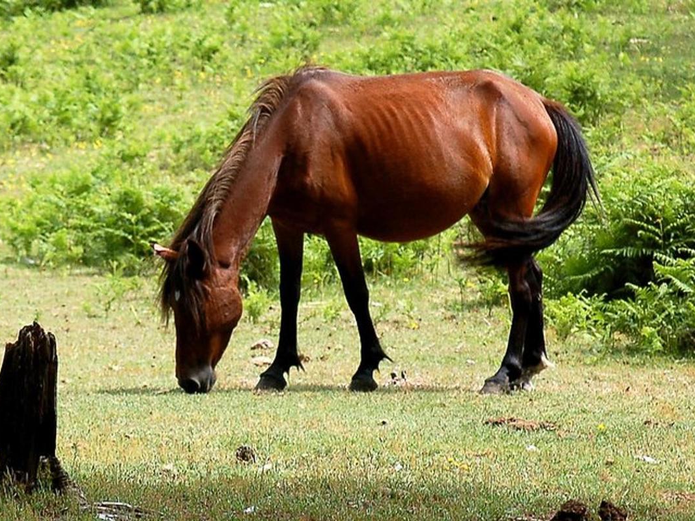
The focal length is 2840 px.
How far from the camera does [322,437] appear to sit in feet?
51.2

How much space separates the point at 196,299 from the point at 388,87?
256 cm

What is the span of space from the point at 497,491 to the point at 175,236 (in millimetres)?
6788

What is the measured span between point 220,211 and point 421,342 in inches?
235

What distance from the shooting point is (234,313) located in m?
19.2

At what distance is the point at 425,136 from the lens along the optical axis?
791 inches

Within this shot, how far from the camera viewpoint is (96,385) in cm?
2066

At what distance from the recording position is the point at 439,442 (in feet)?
51.0

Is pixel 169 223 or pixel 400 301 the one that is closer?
pixel 400 301

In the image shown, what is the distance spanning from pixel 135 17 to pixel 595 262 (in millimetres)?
28477

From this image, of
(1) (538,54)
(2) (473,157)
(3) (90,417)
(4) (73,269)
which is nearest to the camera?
(3) (90,417)

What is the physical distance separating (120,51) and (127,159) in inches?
356

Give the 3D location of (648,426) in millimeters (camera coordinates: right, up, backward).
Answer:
(1770, -975, -16729)

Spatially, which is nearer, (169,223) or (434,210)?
(434,210)

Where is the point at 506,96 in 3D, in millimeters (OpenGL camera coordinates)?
(1148, 1188, -20543)

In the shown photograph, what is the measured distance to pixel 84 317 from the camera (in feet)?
92.1

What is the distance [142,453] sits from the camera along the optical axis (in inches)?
579

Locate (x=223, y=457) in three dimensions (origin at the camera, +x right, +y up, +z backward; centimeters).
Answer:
(-63, -101, -1456)

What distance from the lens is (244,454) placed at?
1443cm

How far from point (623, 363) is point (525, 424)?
6155 millimetres

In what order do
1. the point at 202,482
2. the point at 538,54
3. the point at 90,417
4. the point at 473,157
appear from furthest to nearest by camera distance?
the point at 538,54
the point at 473,157
the point at 90,417
the point at 202,482

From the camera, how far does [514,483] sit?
13.5 meters

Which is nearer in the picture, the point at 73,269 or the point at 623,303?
the point at 623,303
